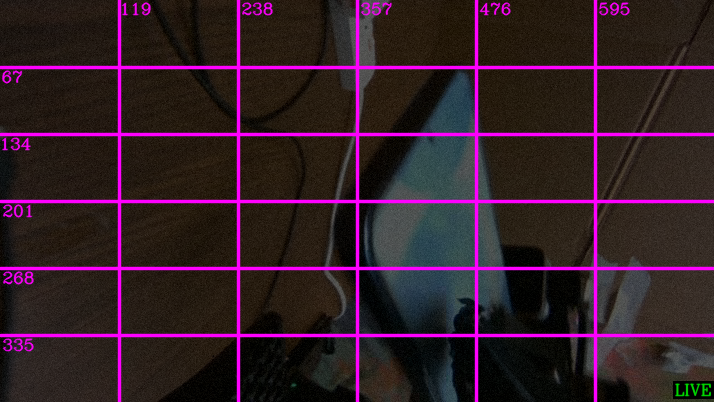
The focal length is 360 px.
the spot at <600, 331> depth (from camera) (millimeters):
865
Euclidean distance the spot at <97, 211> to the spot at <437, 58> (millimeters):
753
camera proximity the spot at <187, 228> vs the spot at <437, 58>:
spot at <187, 228>
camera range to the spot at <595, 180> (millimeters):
765
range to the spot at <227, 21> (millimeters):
274
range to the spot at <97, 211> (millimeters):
227
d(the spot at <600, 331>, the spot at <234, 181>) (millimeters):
936
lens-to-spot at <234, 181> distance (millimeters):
338
